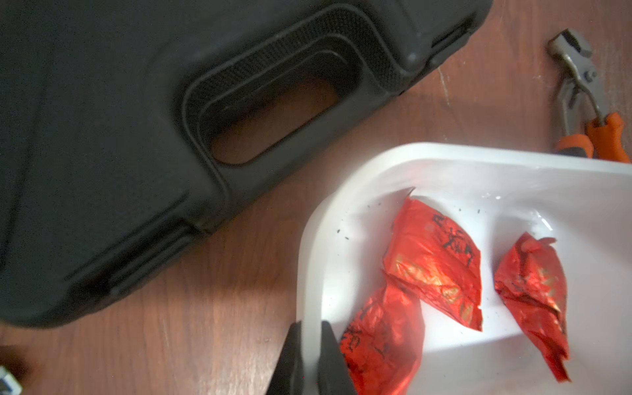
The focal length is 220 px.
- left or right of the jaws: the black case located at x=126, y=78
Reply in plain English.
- My answer: left.
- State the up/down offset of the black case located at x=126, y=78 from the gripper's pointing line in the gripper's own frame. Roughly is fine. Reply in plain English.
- A correction of 9 cm up.
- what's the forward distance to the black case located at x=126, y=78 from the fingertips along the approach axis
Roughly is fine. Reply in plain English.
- Approx. 2 cm.
